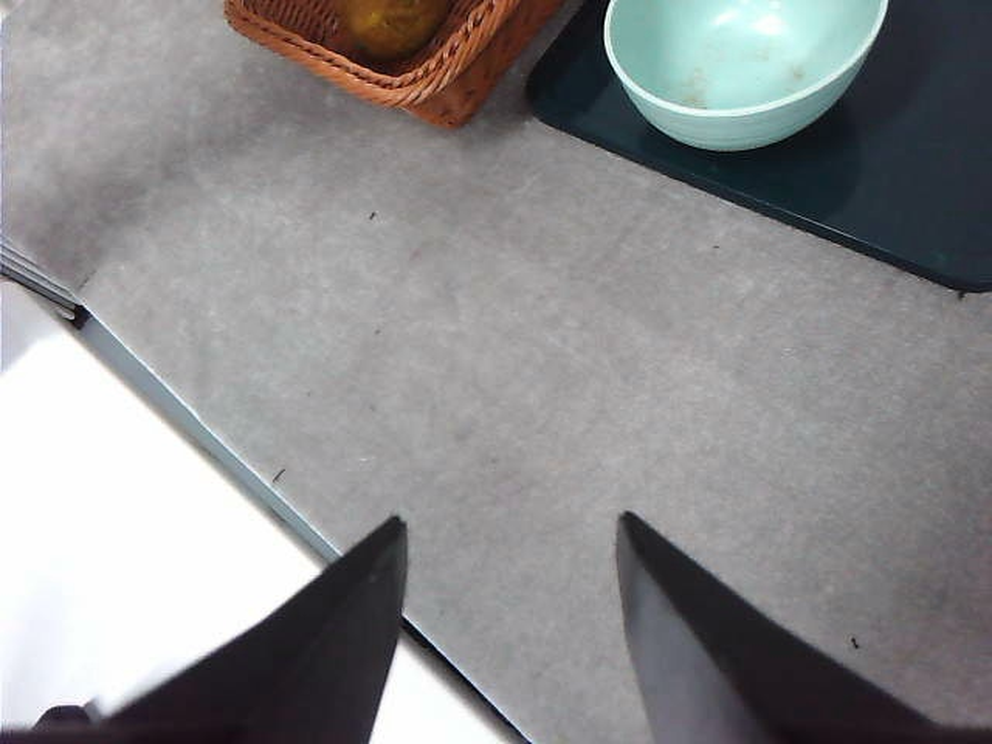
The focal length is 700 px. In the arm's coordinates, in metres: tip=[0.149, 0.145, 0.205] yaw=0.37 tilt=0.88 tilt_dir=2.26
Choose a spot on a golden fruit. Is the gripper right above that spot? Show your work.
Golden fruit: pixel (388, 24)
Going straight down, the gripper lands at: (668, 634)
Offset right in the picture ≈ -0.121 m
Offset up in the picture ≈ 0.329 m
Picture right, in the arm's axes = (cos(yaw), sin(yaw)) = (cos(0.37), sin(0.37)) = (0.932, 0.362)
Picture up, in the arm's axes = (-sin(yaw), cos(yaw)) = (-0.362, 0.932)
Move = offset right × picture right + offset up × picture up = -0.121 × (0.932, 0.362) + 0.329 × (-0.362, 0.932) = (-0.232, 0.263) m
New position = tip + move = (0.149, 0.145) + (-0.232, 0.263) = (-0.083, 0.408) m
Distance to move = √((-0.232)² + 0.263²) = 0.351 m
Lined up (within 0.02 m)? 0.351 ≥ 0.02, so no
